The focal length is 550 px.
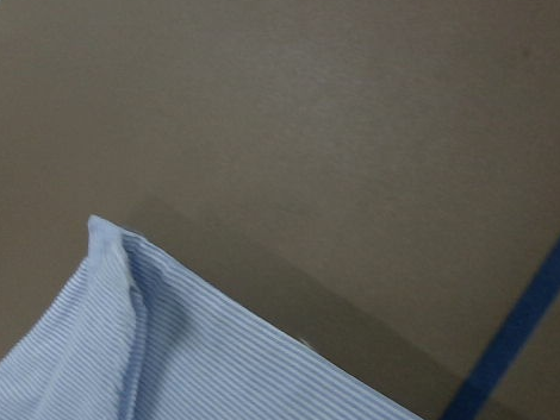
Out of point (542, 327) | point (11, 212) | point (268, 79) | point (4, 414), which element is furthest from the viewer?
point (11, 212)

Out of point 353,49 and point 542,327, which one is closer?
point 542,327

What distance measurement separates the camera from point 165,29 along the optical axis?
12.41 inches

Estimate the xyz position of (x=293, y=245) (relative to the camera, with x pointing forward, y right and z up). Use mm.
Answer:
(246, 6, -16)

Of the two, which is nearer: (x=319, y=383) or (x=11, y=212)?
(x=319, y=383)

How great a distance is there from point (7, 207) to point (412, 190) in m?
0.255

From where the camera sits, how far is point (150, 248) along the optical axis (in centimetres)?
26.8

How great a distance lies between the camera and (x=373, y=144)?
0.240 meters

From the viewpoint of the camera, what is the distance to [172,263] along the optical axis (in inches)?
10.21

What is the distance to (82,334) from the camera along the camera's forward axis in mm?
285

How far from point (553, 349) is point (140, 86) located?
0.245 metres

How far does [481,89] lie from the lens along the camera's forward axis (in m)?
0.223

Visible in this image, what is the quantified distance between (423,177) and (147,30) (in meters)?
0.188

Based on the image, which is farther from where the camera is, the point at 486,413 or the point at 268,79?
the point at 268,79

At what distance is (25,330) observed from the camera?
12.34 inches

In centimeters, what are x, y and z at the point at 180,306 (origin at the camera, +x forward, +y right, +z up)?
(25.3, -4.6, -4.5)

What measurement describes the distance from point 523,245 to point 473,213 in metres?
0.022

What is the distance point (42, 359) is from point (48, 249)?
0.208 feet

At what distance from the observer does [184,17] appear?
310mm

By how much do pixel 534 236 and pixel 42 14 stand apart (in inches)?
13.13

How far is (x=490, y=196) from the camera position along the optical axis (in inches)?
8.34

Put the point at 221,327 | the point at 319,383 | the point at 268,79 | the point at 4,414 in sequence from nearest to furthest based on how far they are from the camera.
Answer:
the point at 319,383, the point at 221,327, the point at 268,79, the point at 4,414

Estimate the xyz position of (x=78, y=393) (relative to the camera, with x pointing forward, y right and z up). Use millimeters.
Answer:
(279, -104, -94)
